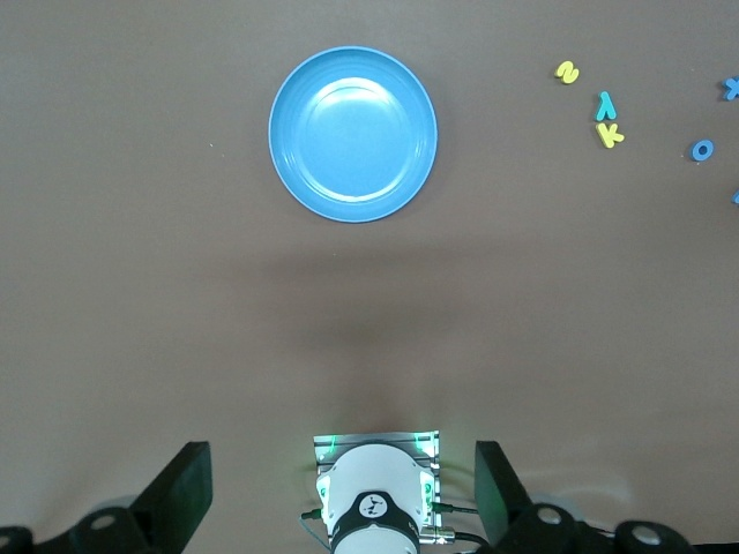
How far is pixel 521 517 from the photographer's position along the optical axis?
0.349ft

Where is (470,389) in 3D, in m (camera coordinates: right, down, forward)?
(0.144, 0.160, 0.663)

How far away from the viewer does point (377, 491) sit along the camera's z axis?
618 mm

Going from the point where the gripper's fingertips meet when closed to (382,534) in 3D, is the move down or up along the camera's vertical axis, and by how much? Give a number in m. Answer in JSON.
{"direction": "down", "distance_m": 0.254}

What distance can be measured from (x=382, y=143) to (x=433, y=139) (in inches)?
2.41

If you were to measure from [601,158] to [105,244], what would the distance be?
645 millimetres

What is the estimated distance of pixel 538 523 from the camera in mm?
101

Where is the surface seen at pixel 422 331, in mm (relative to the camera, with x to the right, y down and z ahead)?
(69, 70, 631)

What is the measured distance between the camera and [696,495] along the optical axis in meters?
0.736

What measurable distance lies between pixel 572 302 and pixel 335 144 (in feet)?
1.260

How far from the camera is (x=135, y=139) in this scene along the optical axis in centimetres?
54.1

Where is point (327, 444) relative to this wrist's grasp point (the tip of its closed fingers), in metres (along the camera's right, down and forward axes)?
(-0.061, 0.191, 0.529)

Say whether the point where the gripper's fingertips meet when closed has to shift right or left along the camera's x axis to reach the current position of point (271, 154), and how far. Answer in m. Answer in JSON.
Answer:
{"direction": "left", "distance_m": 0.108}

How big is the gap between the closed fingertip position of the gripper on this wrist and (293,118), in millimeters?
450

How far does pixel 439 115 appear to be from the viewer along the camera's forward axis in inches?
21.11

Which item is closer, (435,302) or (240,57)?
(240,57)

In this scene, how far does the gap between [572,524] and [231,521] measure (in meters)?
0.782

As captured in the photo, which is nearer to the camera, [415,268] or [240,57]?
[240,57]

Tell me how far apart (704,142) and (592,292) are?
0.225 metres

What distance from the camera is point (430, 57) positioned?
515 millimetres

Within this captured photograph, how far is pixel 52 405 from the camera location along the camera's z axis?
0.666 meters

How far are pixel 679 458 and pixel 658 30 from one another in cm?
62.9

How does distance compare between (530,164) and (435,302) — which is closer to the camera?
(530,164)

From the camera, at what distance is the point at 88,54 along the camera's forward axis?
0.510m

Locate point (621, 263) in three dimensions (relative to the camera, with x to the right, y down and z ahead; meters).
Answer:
(0.336, -0.025, 0.601)
